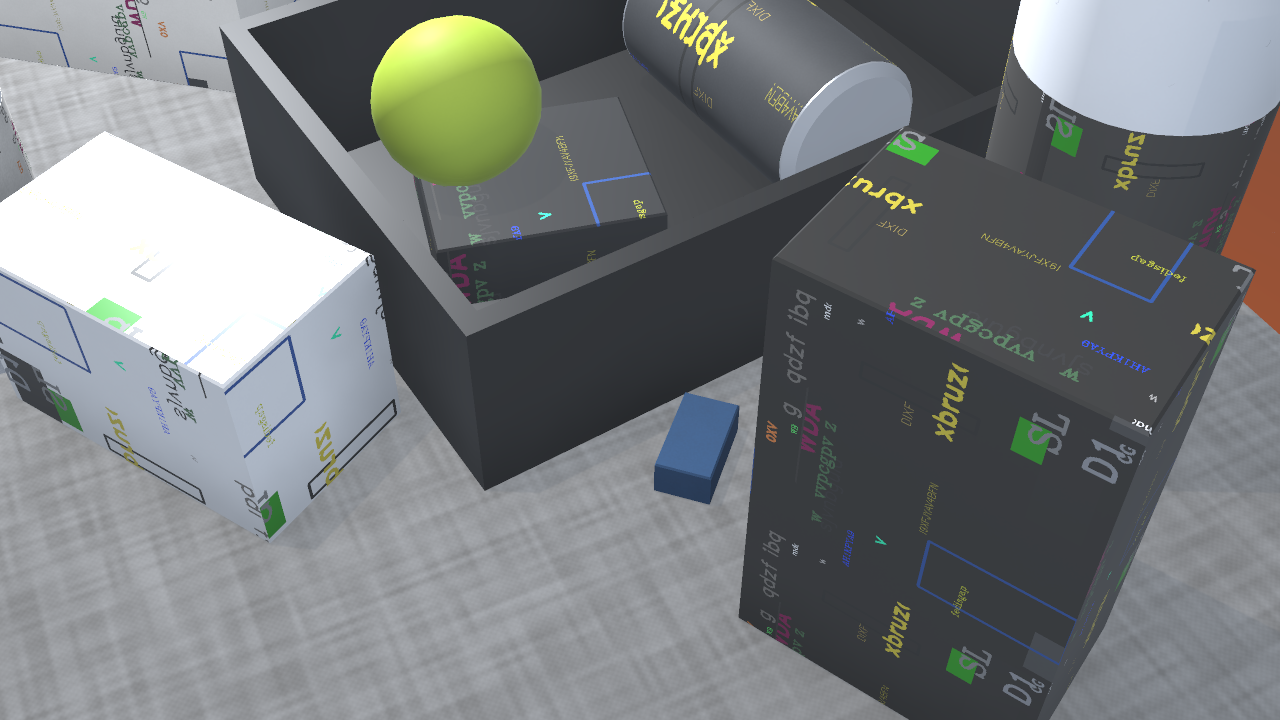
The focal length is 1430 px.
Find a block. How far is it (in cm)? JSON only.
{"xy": [696, 448], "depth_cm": 48.4}
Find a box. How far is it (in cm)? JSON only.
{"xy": [193, 331], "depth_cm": 43.4}
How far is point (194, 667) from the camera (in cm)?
44.1
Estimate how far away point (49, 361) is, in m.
0.479
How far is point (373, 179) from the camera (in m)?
0.600
